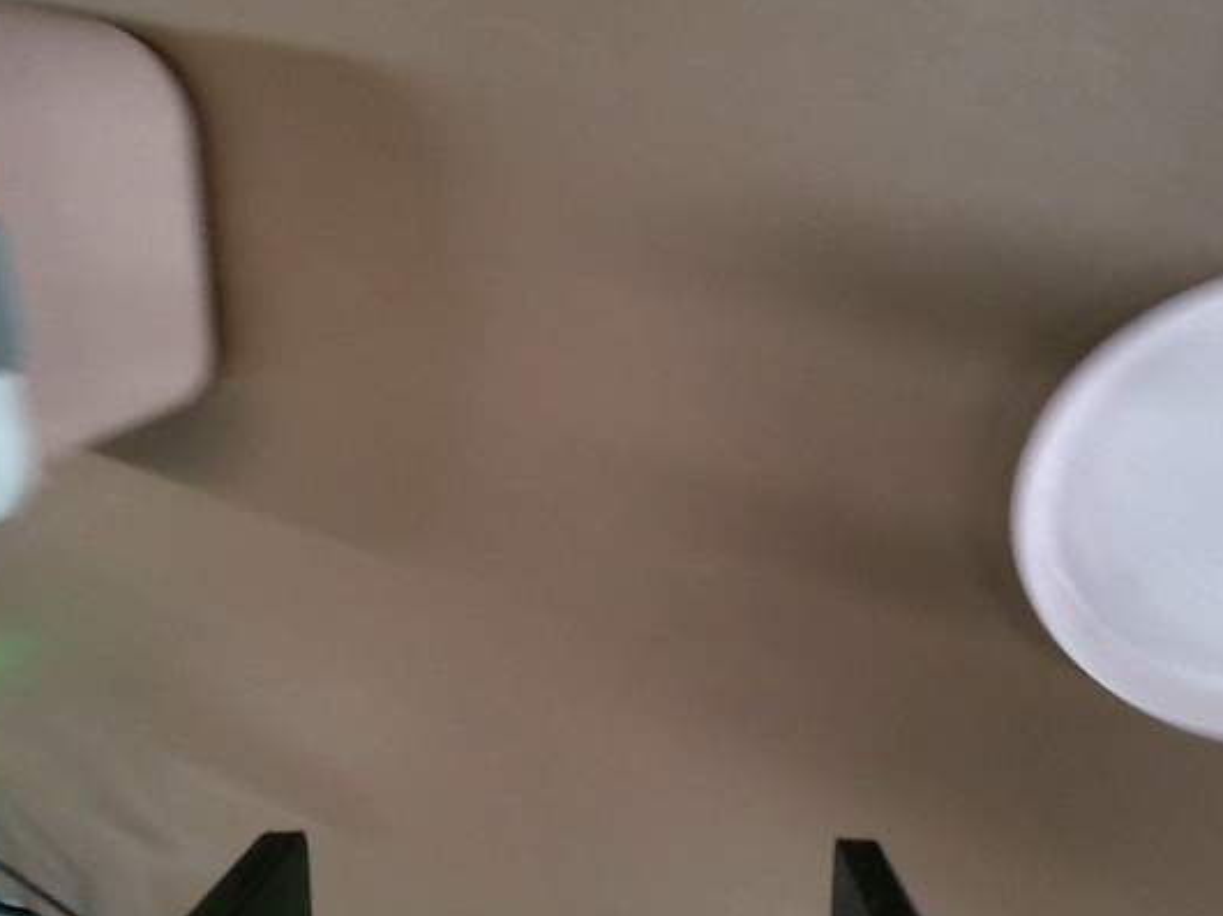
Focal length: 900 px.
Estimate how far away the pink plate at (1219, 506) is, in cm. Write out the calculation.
True span ≈ 17.4 cm
Edge pixels: (1190, 291), (1190, 732)
Apparent span = 732 − 291 = 441 px
Distance = focal length × true span ÷ apparent span = 900 × 17.4 ÷ 441 = 35.5 cm
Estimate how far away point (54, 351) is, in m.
0.405
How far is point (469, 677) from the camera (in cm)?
52.4
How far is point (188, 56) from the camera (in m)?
0.442
